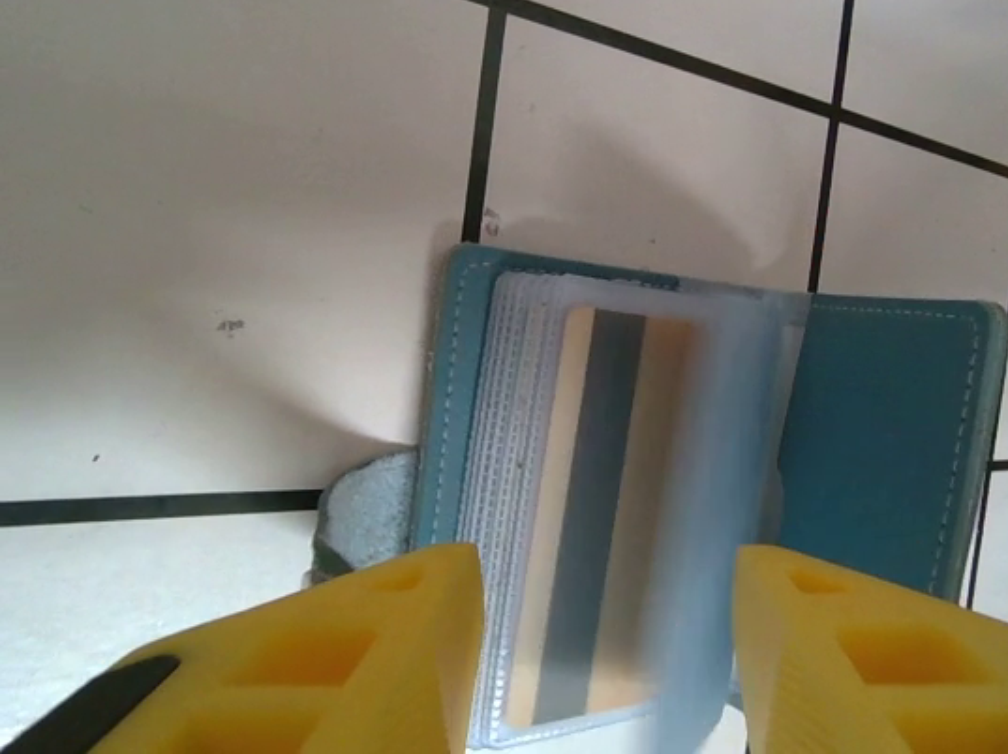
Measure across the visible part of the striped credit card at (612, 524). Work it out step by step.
True span ≈ 2.1 cm
Edges: (535, 515), (657, 530)
Span in the image = sqrt((657 - 535)^2 + (530 - 515)^2) = 123 px
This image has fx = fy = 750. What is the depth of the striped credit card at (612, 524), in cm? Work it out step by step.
Depth = focal length * true span / span in the image = 750 * 2.1 / 123 = 12.8 cm
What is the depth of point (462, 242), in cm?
14.6
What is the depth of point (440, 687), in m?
0.075
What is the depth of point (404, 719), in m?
0.063
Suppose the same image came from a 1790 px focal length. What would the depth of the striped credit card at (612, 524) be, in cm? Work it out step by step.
Depth = focal length * true span / span in the image = 1790 * 2.1 / 123 = 30.6 cm
